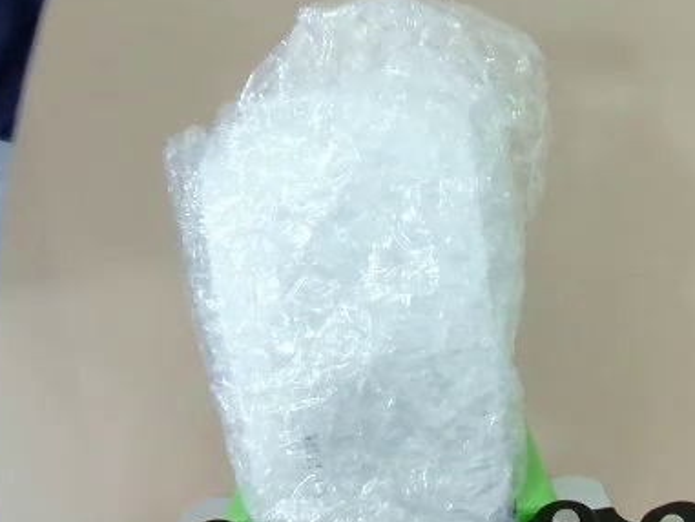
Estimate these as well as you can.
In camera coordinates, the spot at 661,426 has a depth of 13 inches.
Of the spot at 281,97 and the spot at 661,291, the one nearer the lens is the spot at 281,97.
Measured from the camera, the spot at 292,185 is 4 inches away.
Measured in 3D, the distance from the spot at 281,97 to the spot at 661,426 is 12 inches.
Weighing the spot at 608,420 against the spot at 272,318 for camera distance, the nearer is the spot at 272,318.
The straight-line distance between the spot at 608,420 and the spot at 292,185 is 12 inches.
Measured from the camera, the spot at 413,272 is 4 inches away.
